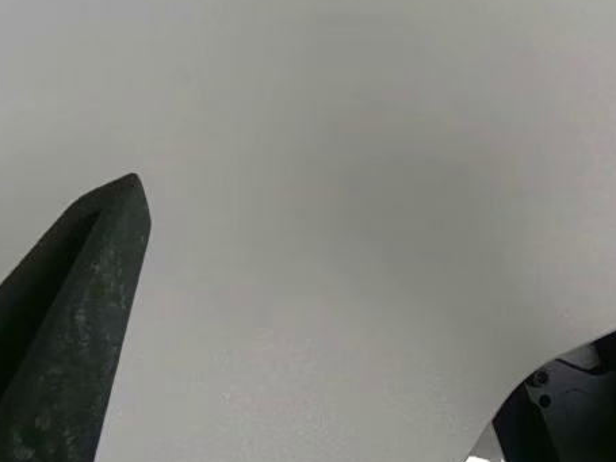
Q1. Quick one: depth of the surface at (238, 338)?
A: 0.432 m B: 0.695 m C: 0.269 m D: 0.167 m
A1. C

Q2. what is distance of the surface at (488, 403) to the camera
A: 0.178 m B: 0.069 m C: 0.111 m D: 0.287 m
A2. D

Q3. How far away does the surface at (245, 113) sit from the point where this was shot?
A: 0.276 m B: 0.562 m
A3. A

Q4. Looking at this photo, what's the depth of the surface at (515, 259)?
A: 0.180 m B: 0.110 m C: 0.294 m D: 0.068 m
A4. C

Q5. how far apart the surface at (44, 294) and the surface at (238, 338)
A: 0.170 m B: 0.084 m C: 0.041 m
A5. A

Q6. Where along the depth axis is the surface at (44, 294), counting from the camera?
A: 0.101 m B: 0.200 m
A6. A

